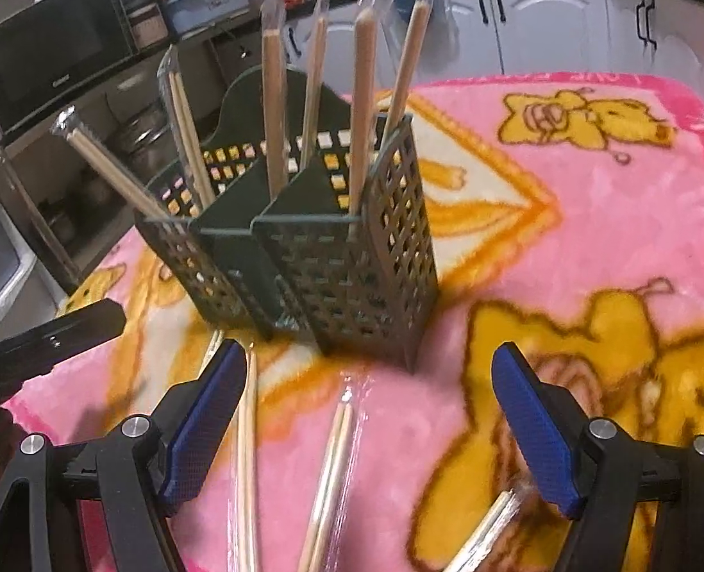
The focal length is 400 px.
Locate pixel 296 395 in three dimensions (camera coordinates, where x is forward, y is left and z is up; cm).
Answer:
(23.4, 3.4, -6.7)

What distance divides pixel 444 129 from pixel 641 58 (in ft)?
2.58

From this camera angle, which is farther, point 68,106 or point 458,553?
point 68,106

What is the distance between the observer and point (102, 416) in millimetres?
263

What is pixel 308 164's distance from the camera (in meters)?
0.22

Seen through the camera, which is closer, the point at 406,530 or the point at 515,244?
the point at 406,530

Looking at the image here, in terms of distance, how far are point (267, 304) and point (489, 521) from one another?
7.22 inches

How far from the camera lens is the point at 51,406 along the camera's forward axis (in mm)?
287

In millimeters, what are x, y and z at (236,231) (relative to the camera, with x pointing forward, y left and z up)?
(198, 60, 28)

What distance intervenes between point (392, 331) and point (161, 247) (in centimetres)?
16.4

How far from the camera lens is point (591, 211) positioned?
0.861ft

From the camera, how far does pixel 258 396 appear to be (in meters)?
0.24

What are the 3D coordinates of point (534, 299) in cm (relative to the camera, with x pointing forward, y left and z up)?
(22.8, -11.4, -1.0)

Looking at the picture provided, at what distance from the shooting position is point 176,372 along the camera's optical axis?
0.28 metres

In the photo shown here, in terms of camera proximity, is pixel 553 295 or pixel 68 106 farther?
pixel 68 106

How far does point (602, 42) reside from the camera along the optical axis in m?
0.92

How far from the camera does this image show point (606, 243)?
23.7cm

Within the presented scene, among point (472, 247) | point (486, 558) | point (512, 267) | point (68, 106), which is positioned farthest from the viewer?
point (68, 106)

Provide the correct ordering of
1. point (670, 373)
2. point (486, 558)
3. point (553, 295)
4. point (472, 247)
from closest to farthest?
point (486, 558)
point (670, 373)
point (553, 295)
point (472, 247)

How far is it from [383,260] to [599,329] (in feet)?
0.45

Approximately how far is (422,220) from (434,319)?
65mm

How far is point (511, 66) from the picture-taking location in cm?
114.0

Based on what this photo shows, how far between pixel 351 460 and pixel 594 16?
1.41m
